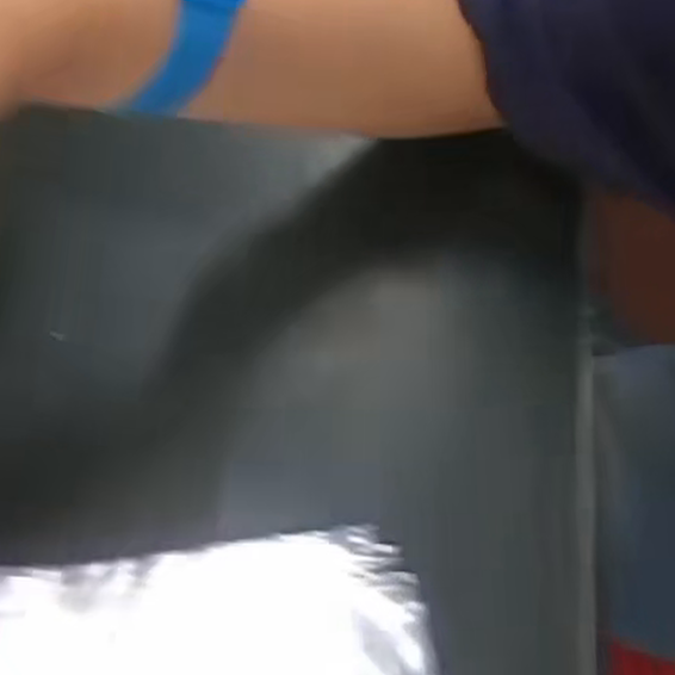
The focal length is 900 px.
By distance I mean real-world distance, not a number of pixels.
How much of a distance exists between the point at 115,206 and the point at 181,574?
0.171 m

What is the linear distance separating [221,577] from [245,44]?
18.2 centimetres

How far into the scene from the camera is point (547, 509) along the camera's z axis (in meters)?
0.356

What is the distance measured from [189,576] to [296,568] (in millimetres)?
37

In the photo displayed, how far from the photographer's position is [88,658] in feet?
1.080

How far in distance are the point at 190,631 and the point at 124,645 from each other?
2.1 centimetres

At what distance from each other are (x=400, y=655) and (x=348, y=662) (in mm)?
17

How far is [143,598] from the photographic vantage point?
1.095 ft

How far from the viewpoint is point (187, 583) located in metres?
0.335

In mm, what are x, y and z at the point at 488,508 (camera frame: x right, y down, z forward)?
(58, 63, 359)

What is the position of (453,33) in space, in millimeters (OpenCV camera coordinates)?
(44, -114, 323)

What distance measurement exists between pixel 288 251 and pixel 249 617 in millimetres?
158

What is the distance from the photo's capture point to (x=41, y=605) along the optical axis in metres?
0.329

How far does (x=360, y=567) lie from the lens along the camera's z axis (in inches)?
13.19

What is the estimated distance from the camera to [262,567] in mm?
336

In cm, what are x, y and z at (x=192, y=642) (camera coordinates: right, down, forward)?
(-4.7, 9.8, 33.3)

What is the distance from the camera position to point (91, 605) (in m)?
0.332

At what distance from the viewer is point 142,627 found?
1.091 feet
